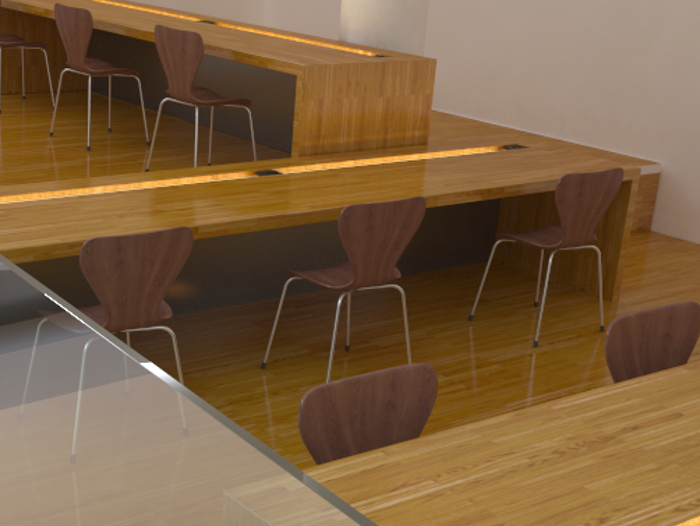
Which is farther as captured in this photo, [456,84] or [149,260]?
[456,84]

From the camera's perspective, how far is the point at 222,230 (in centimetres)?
416

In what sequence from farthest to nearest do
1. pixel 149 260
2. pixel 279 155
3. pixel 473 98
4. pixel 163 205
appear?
1. pixel 473 98
2. pixel 279 155
3. pixel 163 205
4. pixel 149 260

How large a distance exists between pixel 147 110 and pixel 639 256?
300cm

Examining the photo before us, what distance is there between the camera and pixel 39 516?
9.63 ft

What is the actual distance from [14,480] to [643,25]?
16.3ft

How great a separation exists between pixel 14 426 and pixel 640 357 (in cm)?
161

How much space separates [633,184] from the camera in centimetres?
558

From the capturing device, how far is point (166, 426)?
7.62 feet

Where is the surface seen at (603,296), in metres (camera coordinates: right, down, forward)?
(1.14, 0.16, 5.75)

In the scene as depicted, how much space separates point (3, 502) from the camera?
315 cm

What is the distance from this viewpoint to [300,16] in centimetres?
918

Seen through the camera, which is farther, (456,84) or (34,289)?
(456,84)

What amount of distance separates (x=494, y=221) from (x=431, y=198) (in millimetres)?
1438

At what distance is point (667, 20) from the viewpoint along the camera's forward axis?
6879mm

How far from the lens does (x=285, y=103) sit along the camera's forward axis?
652 cm

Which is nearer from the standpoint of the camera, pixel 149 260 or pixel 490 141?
pixel 149 260

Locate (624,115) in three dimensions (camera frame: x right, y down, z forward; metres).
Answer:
(1.51, -0.81, 7.15)

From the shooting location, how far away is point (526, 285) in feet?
19.2

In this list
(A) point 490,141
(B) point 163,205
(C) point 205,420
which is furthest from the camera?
(A) point 490,141

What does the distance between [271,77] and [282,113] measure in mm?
206

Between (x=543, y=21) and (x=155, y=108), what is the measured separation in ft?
7.66

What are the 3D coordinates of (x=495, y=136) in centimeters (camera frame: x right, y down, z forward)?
(84, -74, 746)
